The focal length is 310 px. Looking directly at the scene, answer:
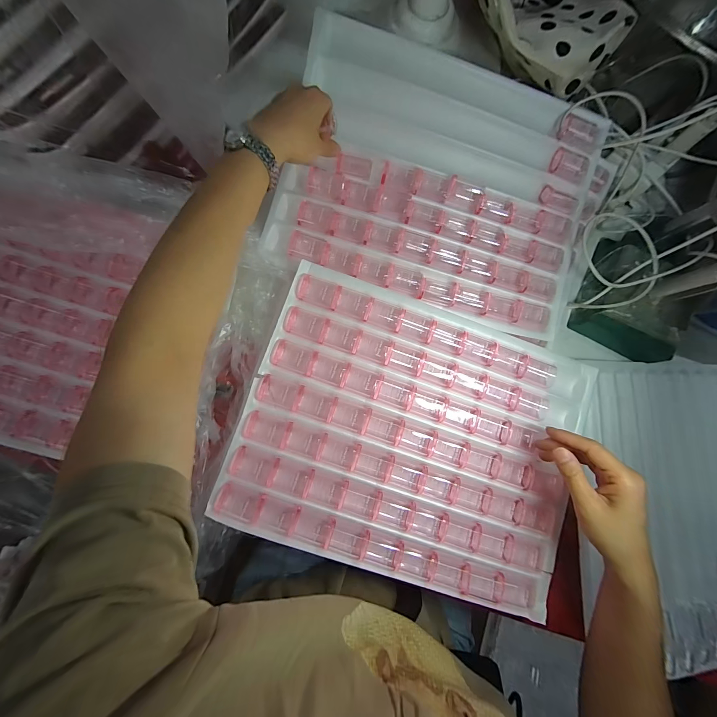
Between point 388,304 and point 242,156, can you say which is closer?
point 242,156

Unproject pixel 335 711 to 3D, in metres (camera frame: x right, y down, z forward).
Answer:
(-0.014, 0.215, 0.186)

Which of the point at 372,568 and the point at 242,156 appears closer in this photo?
the point at 242,156

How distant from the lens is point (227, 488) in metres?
0.34

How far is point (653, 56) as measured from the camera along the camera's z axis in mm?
488

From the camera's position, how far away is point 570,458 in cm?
30.4

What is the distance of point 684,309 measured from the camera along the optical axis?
1.340 feet

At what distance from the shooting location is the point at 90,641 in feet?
0.41

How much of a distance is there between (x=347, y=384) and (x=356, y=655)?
23.2 centimetres

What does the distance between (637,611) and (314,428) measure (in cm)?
33.6

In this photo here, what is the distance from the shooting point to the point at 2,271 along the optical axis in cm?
36.0

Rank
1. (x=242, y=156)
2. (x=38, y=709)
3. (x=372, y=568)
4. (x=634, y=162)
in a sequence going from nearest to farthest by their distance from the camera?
(x=38, y=709), (x=242, y=156), (x=372, y=568), (x=634, y=162)

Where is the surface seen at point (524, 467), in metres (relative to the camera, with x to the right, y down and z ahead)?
(0.196, 0.129, 0.361)

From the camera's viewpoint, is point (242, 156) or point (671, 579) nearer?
point (242, 156)

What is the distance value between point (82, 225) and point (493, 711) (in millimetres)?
587

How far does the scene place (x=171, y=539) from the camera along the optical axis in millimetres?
159

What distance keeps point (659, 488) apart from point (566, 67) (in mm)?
549

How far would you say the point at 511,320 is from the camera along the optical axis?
0.40 m

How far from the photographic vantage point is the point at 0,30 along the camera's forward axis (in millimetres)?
220

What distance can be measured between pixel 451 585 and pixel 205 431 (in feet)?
1.09

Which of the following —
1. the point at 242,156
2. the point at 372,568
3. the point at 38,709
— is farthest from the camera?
the point at 372,568

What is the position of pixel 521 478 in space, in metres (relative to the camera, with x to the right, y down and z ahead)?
(0.192, 0.141, 0.361)

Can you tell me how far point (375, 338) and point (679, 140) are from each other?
503 millimetres
